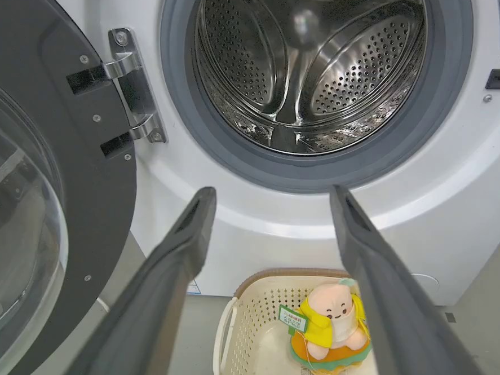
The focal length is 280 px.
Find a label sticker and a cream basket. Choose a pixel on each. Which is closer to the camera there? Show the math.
Label sticker: at (293, 318), depth ≈ 45.1 cm
Cream basket: at (252, 364), depth ≈ 51.0 cm
Depths: 45.1 < 51.0
Closer to the camera: label sticker
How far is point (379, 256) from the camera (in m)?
0.072
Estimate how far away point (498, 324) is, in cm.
54.0
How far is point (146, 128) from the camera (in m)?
0.348
